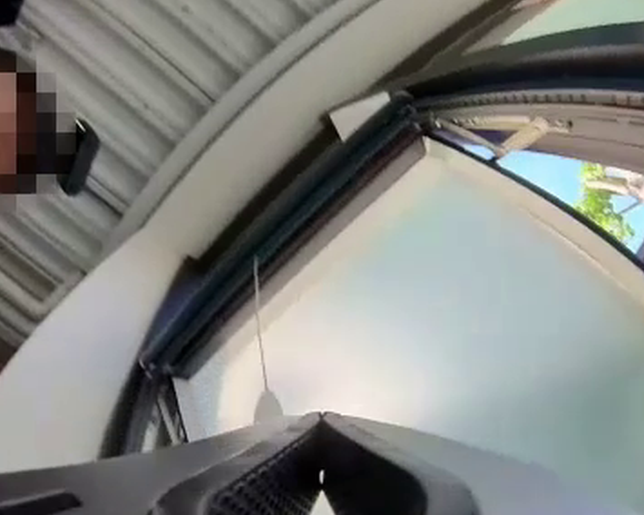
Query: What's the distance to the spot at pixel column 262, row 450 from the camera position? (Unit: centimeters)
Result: 7.1 cm.
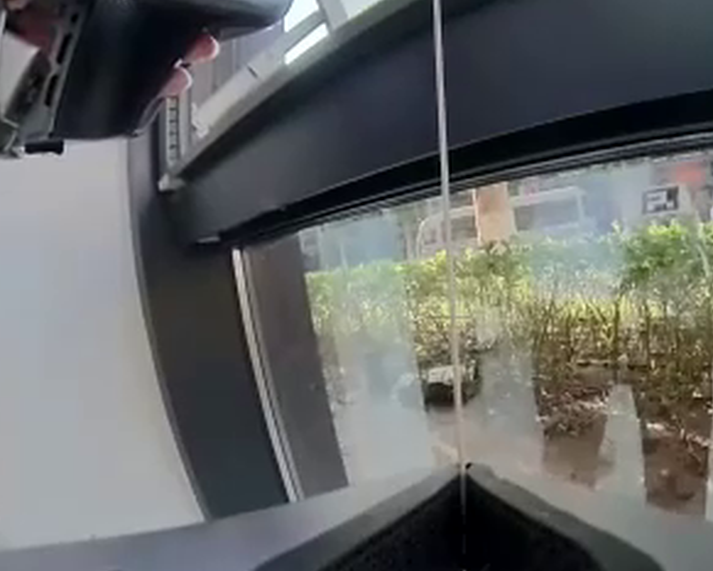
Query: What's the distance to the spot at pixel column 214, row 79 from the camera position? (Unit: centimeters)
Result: 46.7 cm.
